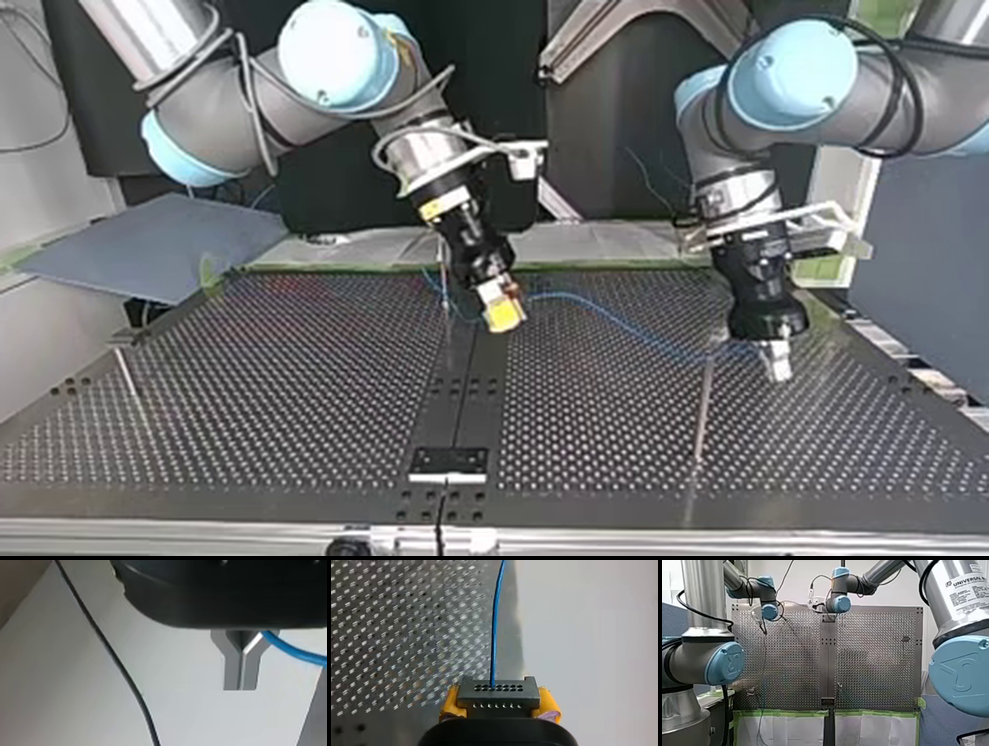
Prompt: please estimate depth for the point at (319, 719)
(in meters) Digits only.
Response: 0.31

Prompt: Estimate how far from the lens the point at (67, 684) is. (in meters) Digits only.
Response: 1.75

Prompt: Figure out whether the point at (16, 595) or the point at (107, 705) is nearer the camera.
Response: point at (107, 705)

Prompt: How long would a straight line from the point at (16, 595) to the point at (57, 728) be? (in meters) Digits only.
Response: 1.08

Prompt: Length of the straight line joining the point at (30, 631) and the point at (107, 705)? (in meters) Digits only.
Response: 0.84

